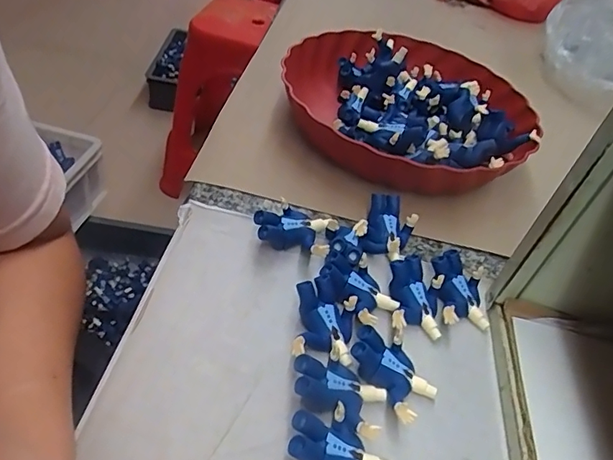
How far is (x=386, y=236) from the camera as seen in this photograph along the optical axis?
0.371 meters

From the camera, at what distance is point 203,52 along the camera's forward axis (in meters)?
1.204

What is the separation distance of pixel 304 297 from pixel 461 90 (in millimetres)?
285

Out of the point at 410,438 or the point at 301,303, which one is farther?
the point at 301,303

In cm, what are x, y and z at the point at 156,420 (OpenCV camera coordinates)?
(-8.0, 10.1, 26.0)

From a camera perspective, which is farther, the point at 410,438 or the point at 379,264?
the point at 379,264

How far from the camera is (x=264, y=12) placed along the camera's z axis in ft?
4.294

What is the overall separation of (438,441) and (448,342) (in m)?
0.070

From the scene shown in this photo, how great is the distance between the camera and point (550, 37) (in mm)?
654

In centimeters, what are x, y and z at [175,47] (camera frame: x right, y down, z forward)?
(-50.2, -70.2, 188.4)

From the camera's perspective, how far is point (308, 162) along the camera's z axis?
1.483ft

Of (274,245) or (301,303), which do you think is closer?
(301,303)

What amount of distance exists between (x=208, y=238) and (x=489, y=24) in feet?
2.278

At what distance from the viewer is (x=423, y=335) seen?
332 millimetres

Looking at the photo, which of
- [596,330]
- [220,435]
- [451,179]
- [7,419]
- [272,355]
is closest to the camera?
[7,419]

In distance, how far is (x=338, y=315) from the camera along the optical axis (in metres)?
0.313

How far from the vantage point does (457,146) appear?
0.439m

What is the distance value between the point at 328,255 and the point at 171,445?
0.151 meters

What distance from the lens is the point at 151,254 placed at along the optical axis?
121.0 cm

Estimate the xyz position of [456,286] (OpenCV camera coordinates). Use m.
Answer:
(0.105, 0.039, 0.348)

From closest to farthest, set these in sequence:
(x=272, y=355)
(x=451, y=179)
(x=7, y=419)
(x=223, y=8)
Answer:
(x=7, y=419)
(x=272, y=355)
(x=451, y=179)
(x=223, y=8)

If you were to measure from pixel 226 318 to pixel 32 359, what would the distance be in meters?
0.114

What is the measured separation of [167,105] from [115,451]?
1.604 m
